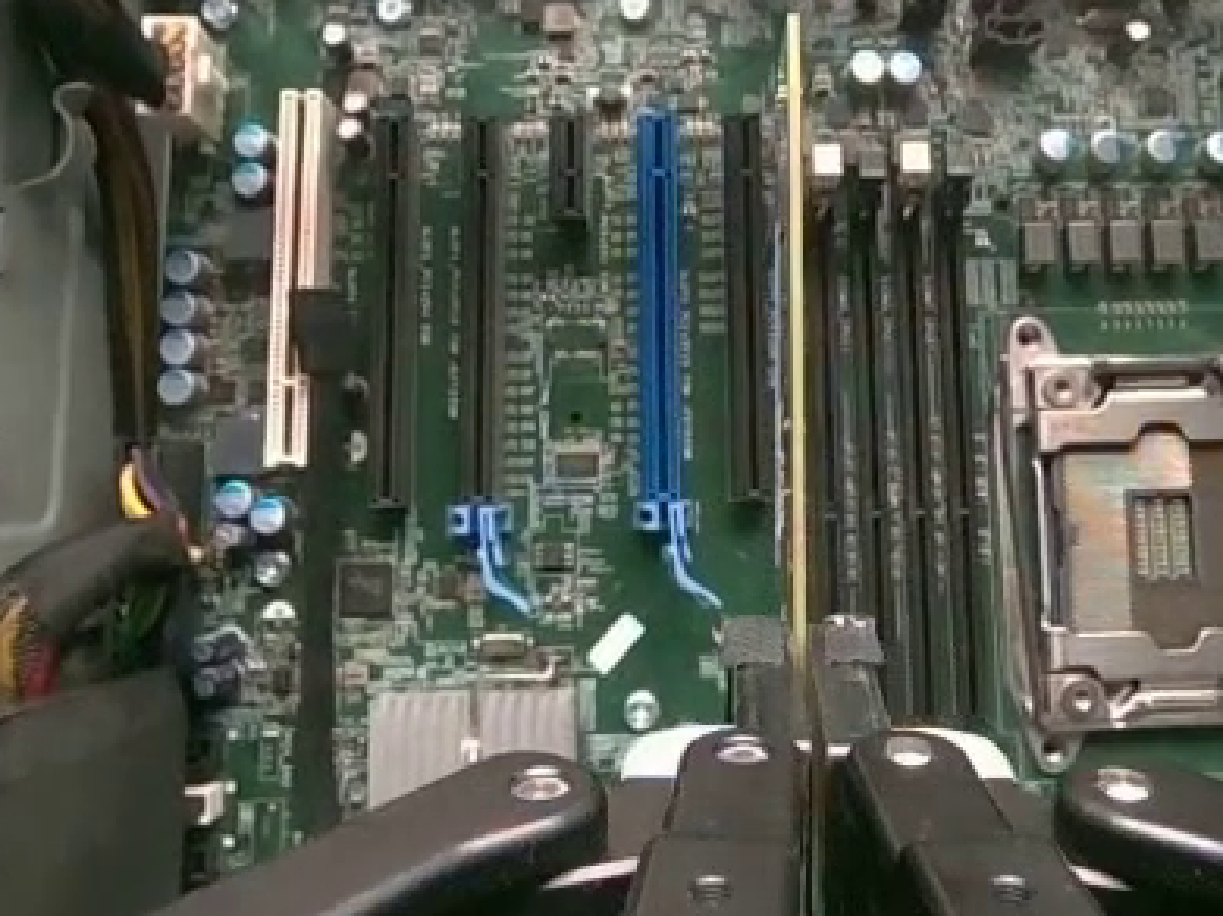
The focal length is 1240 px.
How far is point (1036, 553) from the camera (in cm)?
28.4
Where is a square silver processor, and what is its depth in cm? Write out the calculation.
Location: (1164, 607)
Edge pixels: (1160, 360), (1174, 727)
Span in pixels = sqrt((1174 - 1160)^2 + (727 - 360)^2) = 367 px
Actual span: about 8.3 cm
Distance = focal length * actual span / span in pixels = 1240 * 8.3 / 367 = 28.0 cm
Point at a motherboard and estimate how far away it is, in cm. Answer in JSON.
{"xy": [497, 308], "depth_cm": 28.3}
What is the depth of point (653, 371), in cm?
27.9
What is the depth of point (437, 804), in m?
0.097
